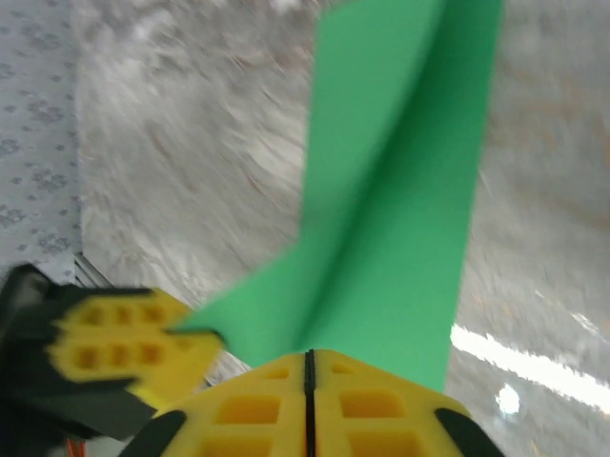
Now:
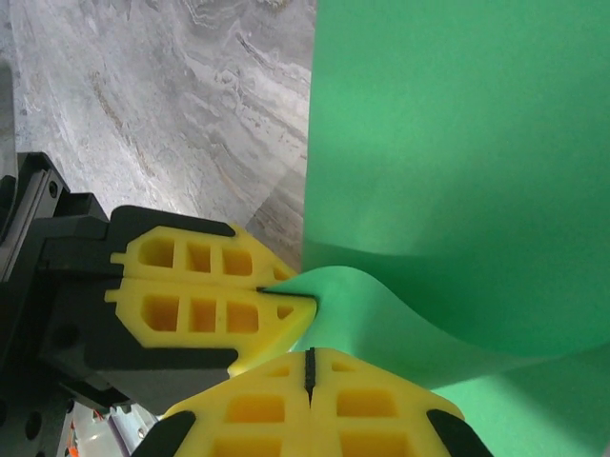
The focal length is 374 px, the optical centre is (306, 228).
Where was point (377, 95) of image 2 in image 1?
[342, 116]
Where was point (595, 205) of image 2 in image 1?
[439, 154]
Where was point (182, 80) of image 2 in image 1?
[223, 121]
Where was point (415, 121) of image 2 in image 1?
[361, 127]
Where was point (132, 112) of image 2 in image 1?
[181, 148]
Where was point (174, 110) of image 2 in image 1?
[216, 142]
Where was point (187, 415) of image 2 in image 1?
on the gripper
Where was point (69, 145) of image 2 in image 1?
[118, 182]
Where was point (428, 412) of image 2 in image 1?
on the gripper
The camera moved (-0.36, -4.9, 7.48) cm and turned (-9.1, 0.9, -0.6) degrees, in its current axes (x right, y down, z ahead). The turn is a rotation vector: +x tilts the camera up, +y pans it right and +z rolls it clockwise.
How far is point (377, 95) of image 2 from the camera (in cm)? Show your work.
In image 1: (342, 116)
Lens distortion: small
With the camera's turn undone = (342, 116) rotated by (9.1, -0.9, 0.6) degrees = (340, 48)
Shift in y = 48 − 95 = -47 px
Pixels from centre = 48 − 228 = -180 px
Depth = (focal length × move down − pixels from centre × move ahead) / shift = (374 × (-4.9) − (-180) × 7.48) / (-47) = (-1832.6 − (-1346.4)) / (-47) = -486.2 / (-47) = 10.3 cm
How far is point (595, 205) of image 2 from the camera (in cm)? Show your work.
In image 1: (439, 154)
Lens distortion: small
With the camera's turn undone = (439, 154) rotated by (9.1, -0.9, 0.6) degrees = (439, 92)
Shift in x = 439 − 595 = -156 px
Pixels from centre = 439 − 306 = 133 px
Depth = (focal length × move right − pixels from centre × move ahead) / shift = (374 × (-0.36) − 133 × 7.48) / (-156) = (-134.64 − 994.84) / (-156) = -1129.48 / (-156) = 7.2 cm
